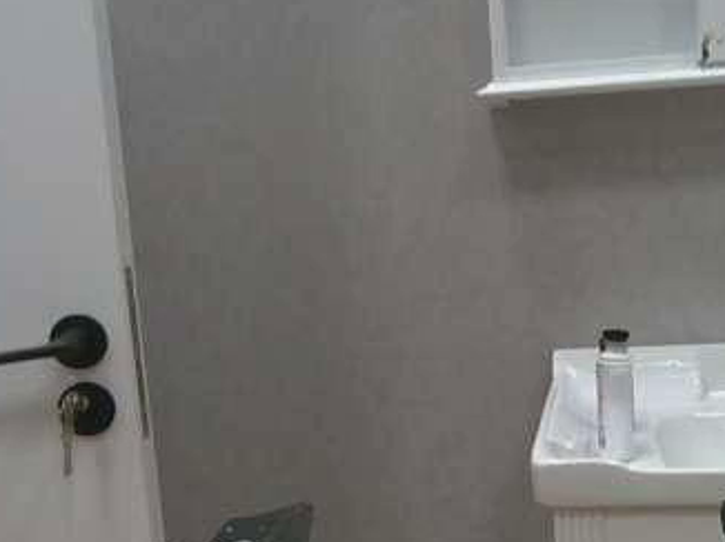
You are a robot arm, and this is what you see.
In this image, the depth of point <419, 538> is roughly 140 cm.
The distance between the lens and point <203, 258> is 145 cm.
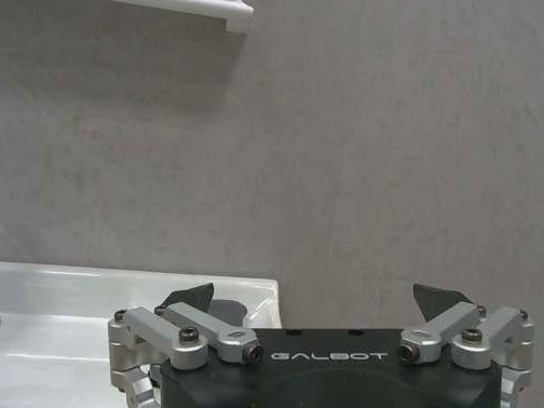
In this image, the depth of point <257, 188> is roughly 66 cm.
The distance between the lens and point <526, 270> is 75 cm.
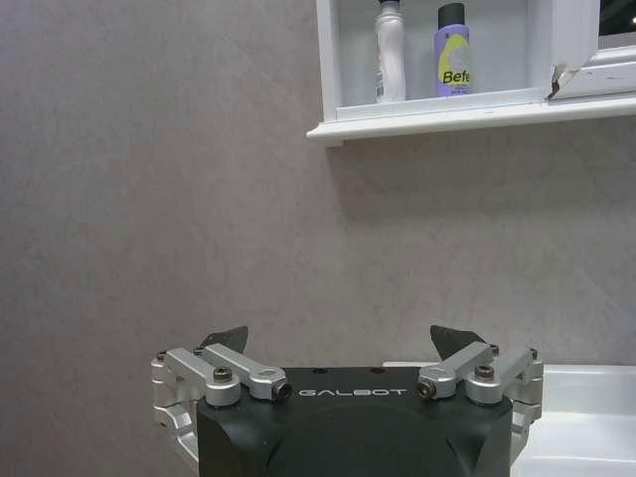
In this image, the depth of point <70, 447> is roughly 86 cm.
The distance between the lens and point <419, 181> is 62 cm.
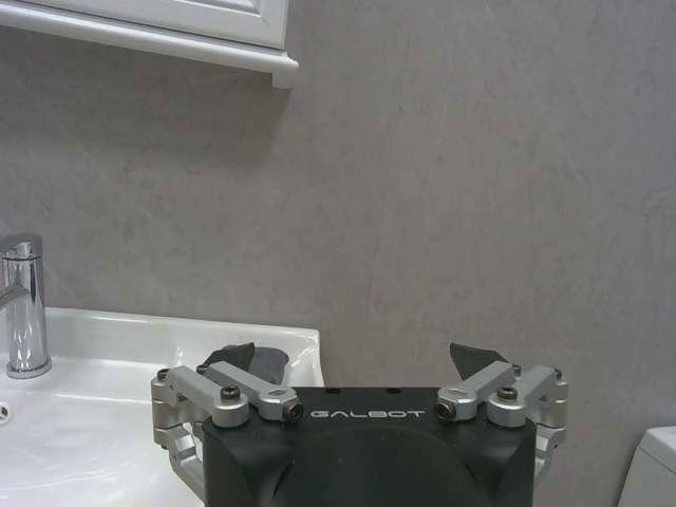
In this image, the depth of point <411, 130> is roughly 65 cm.
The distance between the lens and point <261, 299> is 67 cm.
